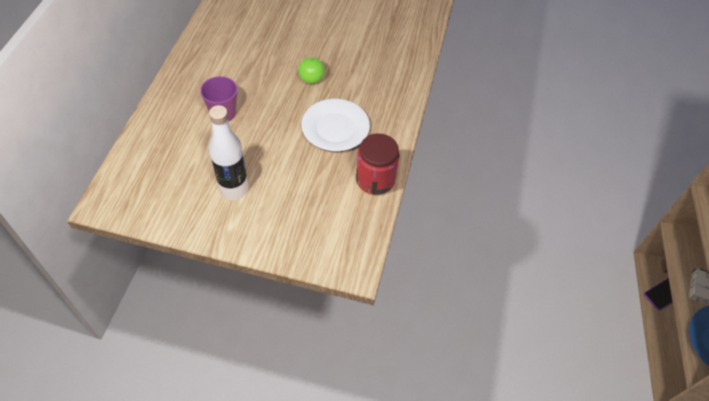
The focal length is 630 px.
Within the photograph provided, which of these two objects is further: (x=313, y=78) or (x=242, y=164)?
(x=313, y=78)

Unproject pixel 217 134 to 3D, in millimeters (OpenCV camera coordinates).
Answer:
(-244, -117, 1123)

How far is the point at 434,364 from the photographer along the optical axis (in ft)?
5.990

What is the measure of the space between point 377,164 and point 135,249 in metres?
1.024

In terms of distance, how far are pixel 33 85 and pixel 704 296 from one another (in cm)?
174.2

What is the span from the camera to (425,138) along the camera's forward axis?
7.528ft

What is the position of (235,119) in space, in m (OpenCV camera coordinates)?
(-0.263, -0.180, 1.388)

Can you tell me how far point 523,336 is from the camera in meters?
1.886

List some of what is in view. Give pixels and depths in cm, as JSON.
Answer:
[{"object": "cup", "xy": [220, 93], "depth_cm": 138.1}, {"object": "bottle", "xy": [226, 156], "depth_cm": 115.4}, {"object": "plate", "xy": [335, 124], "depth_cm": 138.5}, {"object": "jar", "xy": [377, 164], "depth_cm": 120.3}]

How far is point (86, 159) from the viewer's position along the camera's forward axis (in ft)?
4.987

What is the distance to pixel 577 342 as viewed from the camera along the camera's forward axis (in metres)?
1.883

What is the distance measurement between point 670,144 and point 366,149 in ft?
5.232

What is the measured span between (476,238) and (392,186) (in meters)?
0.856

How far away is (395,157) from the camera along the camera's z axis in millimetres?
1213

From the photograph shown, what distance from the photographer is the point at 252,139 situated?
1358mm

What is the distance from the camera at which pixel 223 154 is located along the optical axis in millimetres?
1151

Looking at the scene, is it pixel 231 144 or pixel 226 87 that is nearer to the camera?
pixel 231 144
